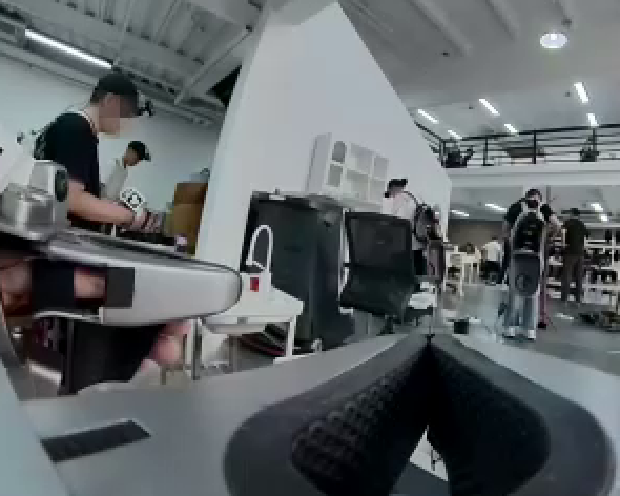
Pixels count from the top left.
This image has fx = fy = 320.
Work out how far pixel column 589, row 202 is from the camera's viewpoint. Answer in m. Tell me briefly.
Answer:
I'd estimate 4.32 m.
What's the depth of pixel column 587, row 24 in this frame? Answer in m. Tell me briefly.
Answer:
Depth: 3.19 m.
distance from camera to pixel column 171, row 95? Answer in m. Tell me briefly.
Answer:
Maybe 4.50 m.
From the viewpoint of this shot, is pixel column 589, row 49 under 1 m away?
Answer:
Nope.
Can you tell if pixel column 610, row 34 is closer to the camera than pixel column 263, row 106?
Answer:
Nope.
